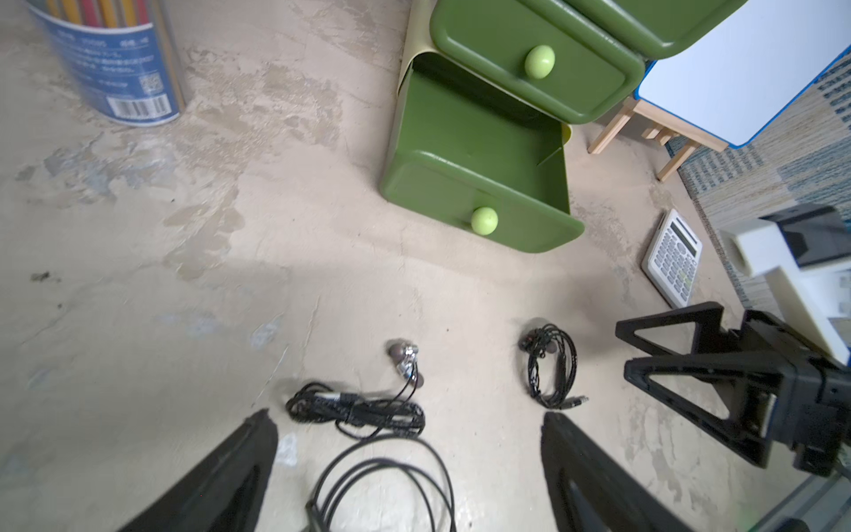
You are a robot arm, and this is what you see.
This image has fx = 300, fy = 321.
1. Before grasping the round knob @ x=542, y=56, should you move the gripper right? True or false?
True
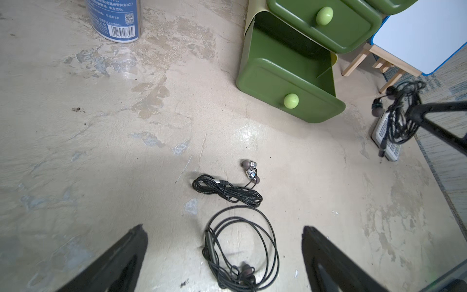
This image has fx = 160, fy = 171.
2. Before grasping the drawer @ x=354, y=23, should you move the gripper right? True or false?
True
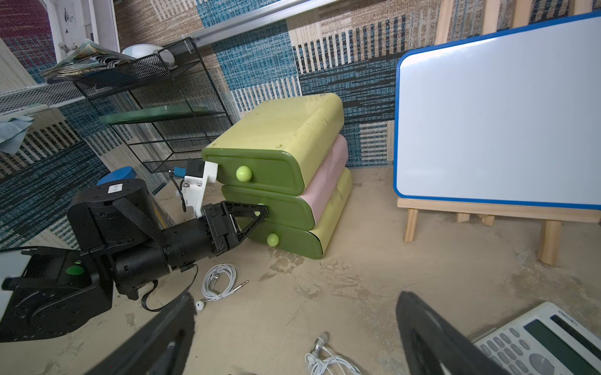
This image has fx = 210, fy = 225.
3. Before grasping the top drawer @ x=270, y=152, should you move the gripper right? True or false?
False
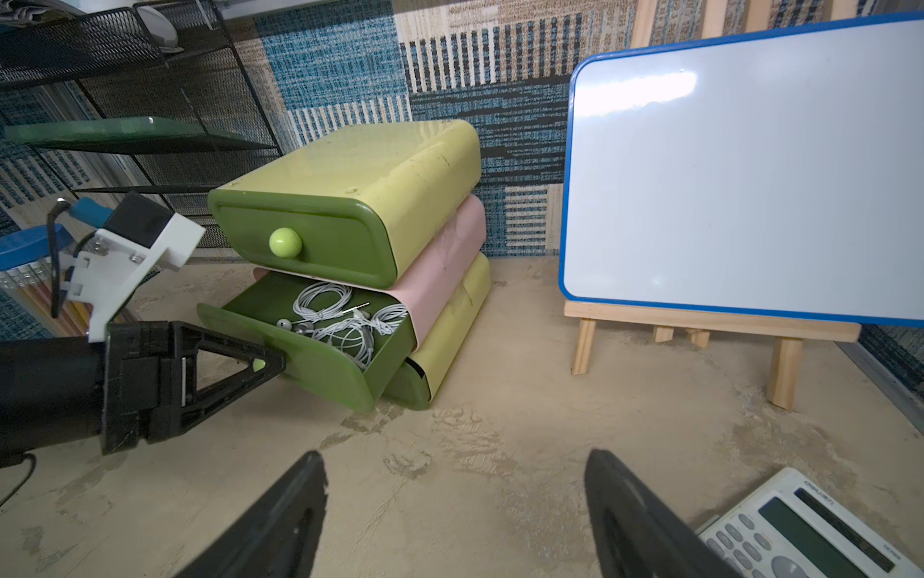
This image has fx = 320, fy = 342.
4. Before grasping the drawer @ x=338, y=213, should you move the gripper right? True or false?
False
